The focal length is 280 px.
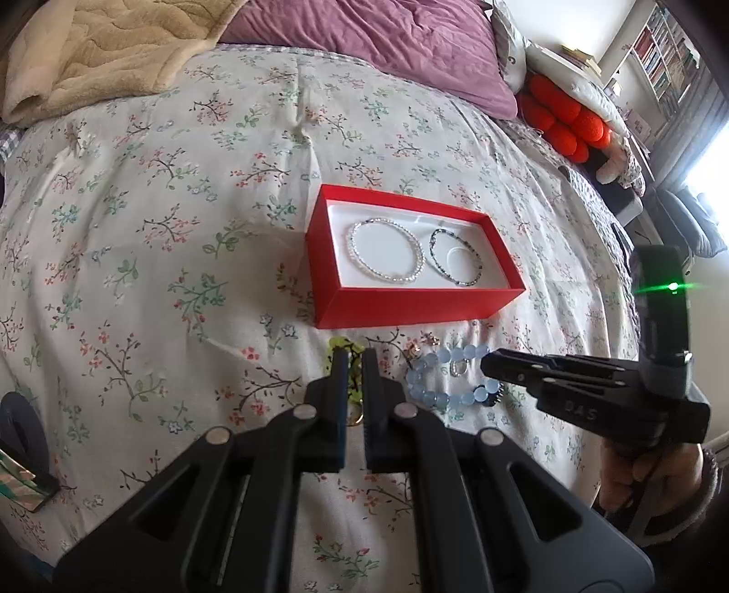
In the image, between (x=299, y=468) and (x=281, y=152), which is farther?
(x=281, y=152)

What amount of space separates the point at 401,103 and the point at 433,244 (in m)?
0.29

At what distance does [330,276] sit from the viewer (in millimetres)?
174

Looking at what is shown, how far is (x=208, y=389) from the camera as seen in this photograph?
0.508 ft

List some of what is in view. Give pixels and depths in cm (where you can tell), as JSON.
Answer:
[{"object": "tan blanket", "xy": [91, 54]}, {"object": "purple pillow", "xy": [387, 41]}, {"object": "red box", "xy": [410, 314], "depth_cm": 20.9}, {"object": "clear bead bracelet", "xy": [385, 251]}, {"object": "dark bead bracelet", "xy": [455, 260]}]

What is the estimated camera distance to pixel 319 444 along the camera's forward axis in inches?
2.74

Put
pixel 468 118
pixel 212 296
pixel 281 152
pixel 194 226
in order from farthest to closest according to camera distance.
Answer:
pixel 468 118 > pixel 281 152 > pixel 194 226 > pixel 212 296

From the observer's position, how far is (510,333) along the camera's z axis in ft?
0.85

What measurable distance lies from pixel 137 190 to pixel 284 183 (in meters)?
0.15

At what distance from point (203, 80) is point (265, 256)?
0.31 metres

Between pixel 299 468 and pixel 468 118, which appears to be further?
pixel 468 118

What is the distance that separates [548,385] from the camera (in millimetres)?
121

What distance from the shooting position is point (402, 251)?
22.2 cm

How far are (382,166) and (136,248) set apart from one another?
0.923 feet

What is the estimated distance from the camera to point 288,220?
0.24 metres

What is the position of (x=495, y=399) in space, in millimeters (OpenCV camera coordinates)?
(129, 101, 215)

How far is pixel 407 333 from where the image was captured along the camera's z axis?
0.739 ft

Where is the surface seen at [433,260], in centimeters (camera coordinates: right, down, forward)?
(6.8, -2.3, 23.0)
